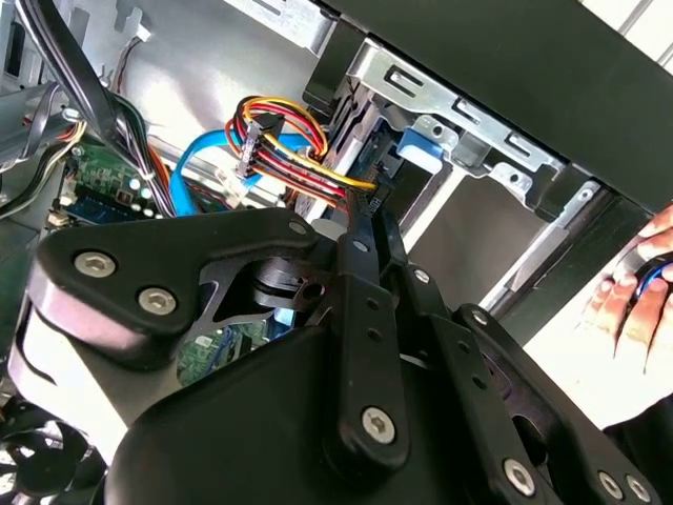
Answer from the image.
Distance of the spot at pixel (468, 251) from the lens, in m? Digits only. 0.234
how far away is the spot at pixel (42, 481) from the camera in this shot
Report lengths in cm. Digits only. 30.6
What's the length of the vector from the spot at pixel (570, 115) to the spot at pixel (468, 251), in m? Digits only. 0.113
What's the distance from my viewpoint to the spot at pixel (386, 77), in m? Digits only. 0.127
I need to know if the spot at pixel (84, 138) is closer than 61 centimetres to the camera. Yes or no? yes
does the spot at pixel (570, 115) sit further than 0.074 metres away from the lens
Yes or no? yes
